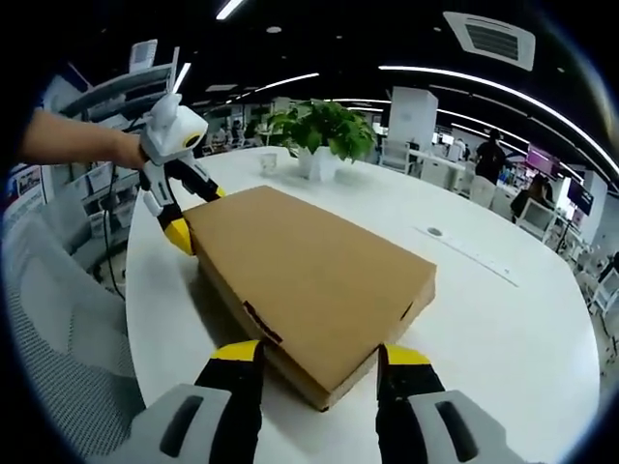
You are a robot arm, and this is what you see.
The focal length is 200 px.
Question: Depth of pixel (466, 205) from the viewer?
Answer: 27.1 inches

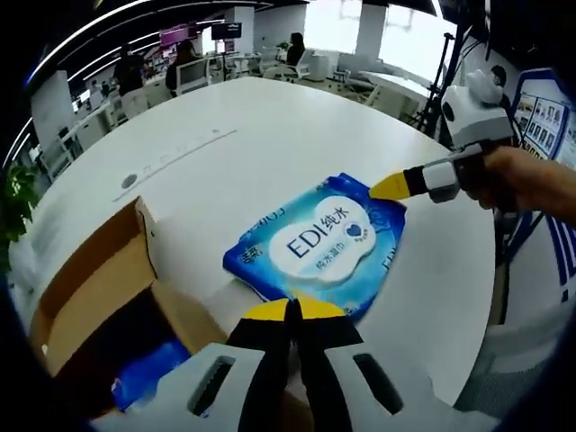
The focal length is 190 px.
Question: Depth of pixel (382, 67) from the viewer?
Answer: 111.0 inches

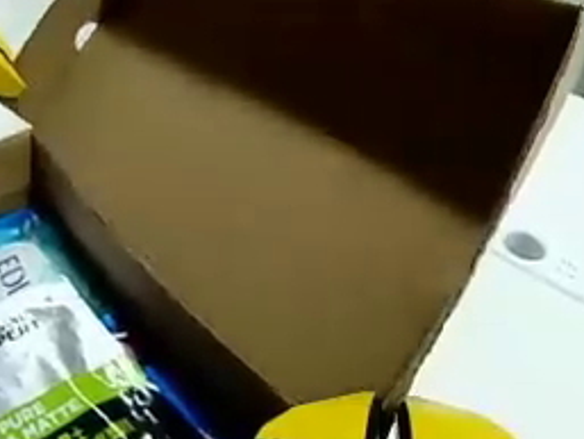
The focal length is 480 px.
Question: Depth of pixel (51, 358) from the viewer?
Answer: 7.5 inches

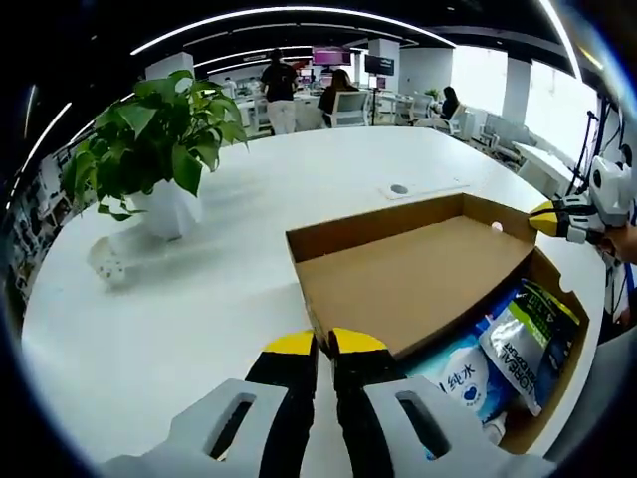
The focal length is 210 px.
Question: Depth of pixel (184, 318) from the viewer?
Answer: 8.7 inches

